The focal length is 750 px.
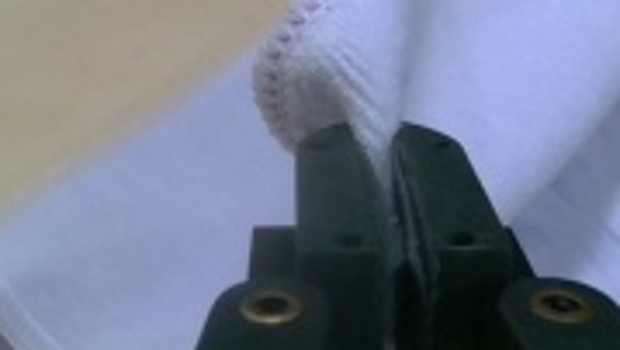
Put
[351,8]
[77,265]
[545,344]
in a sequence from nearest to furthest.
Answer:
[545,344] → [351,8] → [77,265]

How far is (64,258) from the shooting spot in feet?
0.748

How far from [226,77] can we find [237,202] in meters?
0.064

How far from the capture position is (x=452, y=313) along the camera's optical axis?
0.078 metres

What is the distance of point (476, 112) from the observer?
0.479ft

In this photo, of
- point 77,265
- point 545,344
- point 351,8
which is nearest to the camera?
point 545,344

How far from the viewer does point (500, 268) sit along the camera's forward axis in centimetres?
7.7

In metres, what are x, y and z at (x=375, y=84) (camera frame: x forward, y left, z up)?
(0.118, -0.010, 0.014)

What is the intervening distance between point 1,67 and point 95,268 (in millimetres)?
99

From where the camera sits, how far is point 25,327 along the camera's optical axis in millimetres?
210

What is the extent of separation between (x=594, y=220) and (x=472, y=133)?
6.66 inches

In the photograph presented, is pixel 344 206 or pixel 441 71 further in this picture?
pixel 441 71

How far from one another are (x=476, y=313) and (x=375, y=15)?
0.219 ft

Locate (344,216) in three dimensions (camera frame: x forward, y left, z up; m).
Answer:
(0.086, -0.004, -0.005)

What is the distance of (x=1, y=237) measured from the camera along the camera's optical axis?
0.228m

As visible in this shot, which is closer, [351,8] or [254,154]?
[351,8]

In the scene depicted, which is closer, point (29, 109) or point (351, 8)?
point (351, 8)

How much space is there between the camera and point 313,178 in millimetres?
94

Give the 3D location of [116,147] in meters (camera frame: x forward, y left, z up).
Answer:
(0.267, 0.069, 0.010)

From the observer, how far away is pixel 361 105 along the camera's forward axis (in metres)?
0.116

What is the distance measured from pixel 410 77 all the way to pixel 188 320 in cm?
12.4

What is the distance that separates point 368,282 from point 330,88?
48mm

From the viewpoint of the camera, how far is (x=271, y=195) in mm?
269
